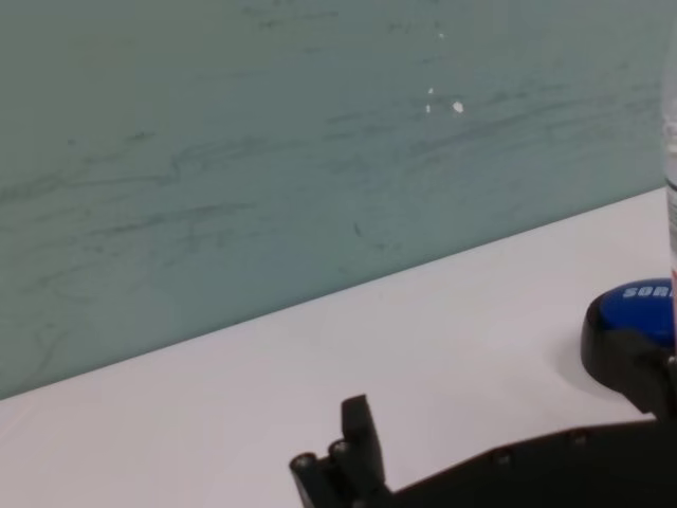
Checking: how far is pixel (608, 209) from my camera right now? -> 58.5cm.
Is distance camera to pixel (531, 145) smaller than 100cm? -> Yep.
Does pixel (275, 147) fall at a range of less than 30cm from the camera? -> Nope.
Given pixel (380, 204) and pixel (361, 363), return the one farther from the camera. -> Pixel (380, 204).
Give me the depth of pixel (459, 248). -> 56.4cm.
